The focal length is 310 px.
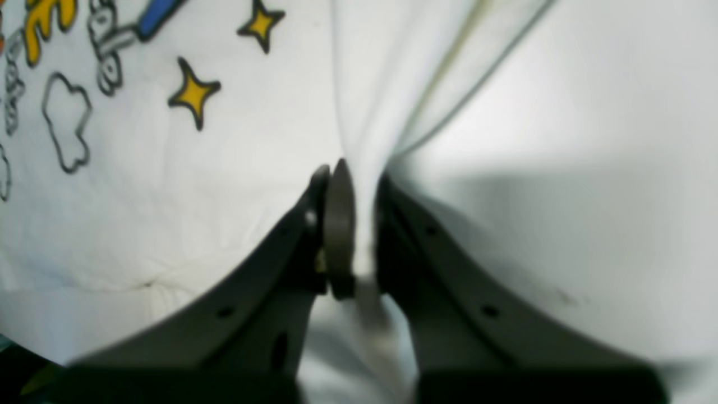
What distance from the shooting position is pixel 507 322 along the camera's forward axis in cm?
5.6

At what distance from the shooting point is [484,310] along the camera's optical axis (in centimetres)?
6.0

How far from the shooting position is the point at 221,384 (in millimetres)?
42

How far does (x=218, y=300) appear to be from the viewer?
0.061m

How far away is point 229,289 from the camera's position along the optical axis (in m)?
0.064

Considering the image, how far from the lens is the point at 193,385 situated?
0.136 ft

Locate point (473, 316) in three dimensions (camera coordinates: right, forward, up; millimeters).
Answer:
(21, 57, -21)

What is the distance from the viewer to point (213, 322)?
55mm

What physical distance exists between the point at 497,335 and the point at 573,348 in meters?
0.012

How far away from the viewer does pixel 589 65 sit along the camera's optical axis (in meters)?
0.096

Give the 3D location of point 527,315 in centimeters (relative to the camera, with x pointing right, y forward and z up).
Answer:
(3.1, 5.8, -2.1)

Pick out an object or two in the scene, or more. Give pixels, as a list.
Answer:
- shirt [365,185]
